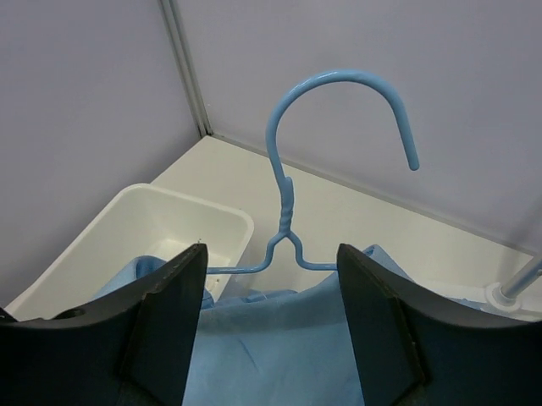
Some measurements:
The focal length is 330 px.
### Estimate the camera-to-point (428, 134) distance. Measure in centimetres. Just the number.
62.0

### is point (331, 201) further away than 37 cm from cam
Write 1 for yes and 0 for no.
1

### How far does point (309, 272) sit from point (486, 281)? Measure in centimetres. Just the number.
33.4

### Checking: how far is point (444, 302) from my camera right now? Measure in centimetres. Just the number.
8.1

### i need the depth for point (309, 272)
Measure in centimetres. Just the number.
66.3

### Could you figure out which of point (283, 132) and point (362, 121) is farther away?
point (283, 132)

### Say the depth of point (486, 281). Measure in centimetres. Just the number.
62.1

